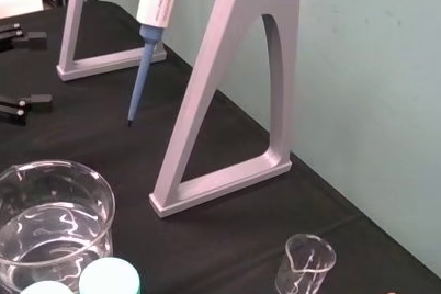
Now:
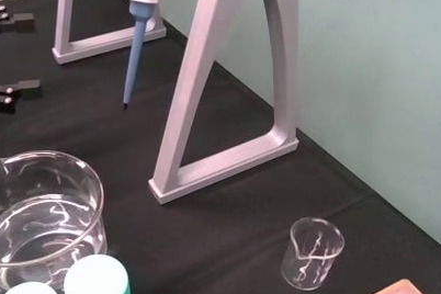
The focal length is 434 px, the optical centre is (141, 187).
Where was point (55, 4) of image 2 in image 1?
[62, 24]
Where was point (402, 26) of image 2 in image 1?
[387, 61]
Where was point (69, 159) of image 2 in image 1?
[83, 169]
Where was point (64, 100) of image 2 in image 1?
[67, 115]
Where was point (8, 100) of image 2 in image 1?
[20, 112]
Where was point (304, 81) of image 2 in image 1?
[294, 108]
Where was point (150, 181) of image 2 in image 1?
[151, 195]
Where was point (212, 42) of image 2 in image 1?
[218, 66]
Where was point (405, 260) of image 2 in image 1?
[391, 276]
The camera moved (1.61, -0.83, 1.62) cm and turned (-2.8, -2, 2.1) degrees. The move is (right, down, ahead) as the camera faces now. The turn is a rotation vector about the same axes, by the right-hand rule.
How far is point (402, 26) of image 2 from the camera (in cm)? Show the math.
Same point in image 1: (387, 61)
Lens distortion: small
Without the rotation = (387, 61) rotated by (2.8, 2, -2.1) degrees = (406, 25)
Shift in x = 406 − 402 = 4 px, too small to triangulate
Depth ≈ 59.5 cm
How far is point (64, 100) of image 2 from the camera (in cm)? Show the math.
Same point in image 1: (67, 115)
Lens distortion: small
Without the rotation = (67, 115) rotated by (2.8, 2, -2.1) degrees = (79, 96)
Shift in x = 79 − 64 = 15 px
Pixels from centre = 79 − 141 = -62 px
Depth = (focal length × move right − pixels from centre × move ahead) / shift = (434 × 1.61 − (-62) × 1.62) / 15 = (698.74 − (-100.44)) / 15 = 799.18 / 15 = 53.3 cm
